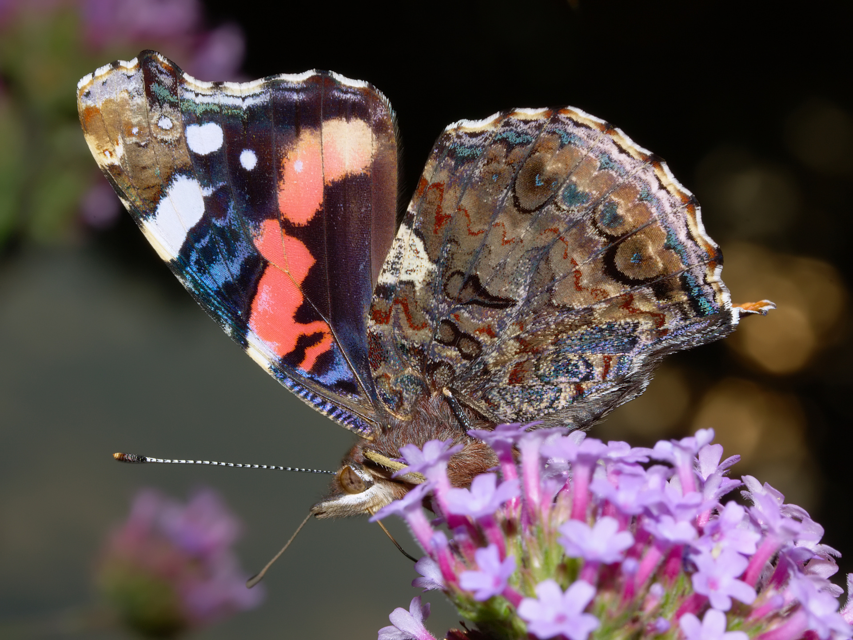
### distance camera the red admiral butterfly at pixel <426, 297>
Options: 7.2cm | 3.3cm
7.2cm

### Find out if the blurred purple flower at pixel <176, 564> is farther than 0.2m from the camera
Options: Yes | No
No

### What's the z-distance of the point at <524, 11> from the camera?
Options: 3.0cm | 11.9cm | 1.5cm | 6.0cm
11.9cm

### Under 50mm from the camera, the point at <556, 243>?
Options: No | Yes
No

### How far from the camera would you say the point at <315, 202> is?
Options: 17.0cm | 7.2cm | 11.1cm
7.2cm

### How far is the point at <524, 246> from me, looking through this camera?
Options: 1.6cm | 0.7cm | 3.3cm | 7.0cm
7.0cm

